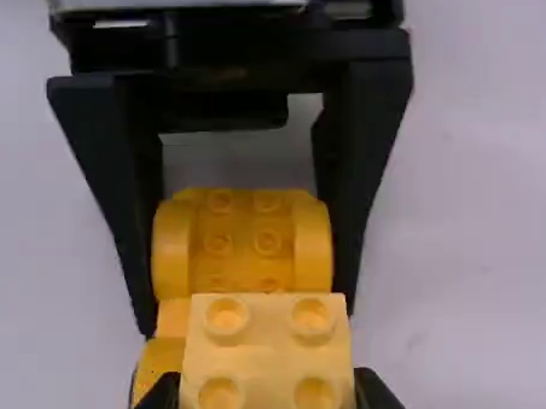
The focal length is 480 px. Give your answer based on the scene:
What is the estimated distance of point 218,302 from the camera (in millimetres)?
94

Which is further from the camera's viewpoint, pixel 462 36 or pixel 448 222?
pixel 462 36

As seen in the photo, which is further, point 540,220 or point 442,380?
point 540,220

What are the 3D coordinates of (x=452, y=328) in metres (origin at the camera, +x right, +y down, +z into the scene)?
(0.063, 0.044, 0.165)

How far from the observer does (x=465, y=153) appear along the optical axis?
8.23 inches

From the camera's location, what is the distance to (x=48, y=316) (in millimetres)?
162

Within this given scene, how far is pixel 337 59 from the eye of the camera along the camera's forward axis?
0.429 ft

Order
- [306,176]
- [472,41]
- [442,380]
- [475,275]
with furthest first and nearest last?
[472,41]
[306,176]
[475,275]
[442,380]

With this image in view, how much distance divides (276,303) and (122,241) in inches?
2.41

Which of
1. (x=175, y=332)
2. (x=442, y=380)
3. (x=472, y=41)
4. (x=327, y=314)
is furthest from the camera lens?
(x=472, y=41)

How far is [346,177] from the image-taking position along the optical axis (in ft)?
0.458

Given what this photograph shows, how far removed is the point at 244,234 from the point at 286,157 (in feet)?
0.206

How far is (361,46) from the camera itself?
131 millimetres

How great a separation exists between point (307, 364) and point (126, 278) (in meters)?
0.074

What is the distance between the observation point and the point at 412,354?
0.160m

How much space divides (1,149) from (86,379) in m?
0.109

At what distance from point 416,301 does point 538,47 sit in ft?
0.546

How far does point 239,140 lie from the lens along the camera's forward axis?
208 millimetres

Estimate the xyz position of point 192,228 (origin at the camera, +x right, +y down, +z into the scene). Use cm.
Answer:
(-2.5, 0.8, 14.5)

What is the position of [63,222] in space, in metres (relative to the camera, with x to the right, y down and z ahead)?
(-0.081, 0.007, 0.183)

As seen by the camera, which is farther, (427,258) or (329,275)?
(427,258)

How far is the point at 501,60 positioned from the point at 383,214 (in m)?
0.118

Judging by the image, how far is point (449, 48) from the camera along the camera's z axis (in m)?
0.247
